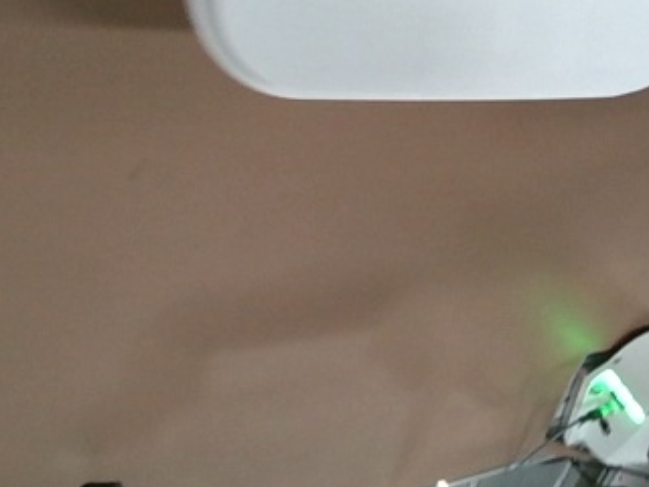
- pixel (57, 431) depth estimate: 67.6 centimetres.
- pixel (57, 431) / pixel (138, 398) distance: 6.8 centimetres.
- depth at pixel (483, 136): 66.0 centimetres.
- camera depth of pixel (357, 368): 78.7 centimetres.
